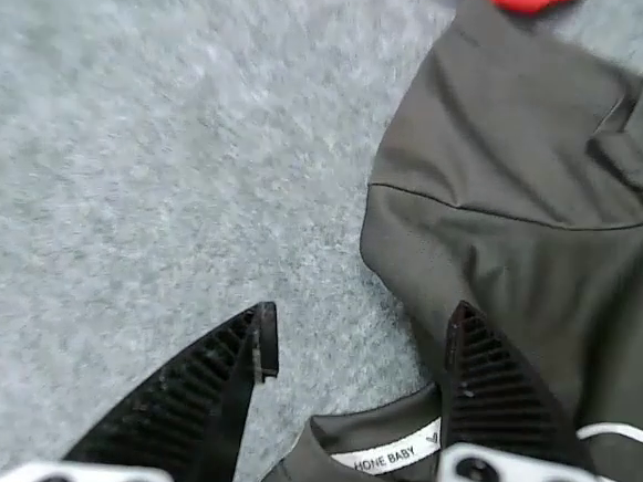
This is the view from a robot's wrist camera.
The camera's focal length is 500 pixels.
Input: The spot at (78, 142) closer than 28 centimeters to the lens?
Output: Yes
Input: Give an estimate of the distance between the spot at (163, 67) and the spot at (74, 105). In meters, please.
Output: 0.048 meters
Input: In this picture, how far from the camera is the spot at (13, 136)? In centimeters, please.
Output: 22.6 centimeters
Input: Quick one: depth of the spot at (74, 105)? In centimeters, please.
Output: 22.9 centimeters
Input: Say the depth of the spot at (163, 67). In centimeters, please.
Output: 21.9 centimeters
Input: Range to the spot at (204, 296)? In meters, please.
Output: 0.215 meters
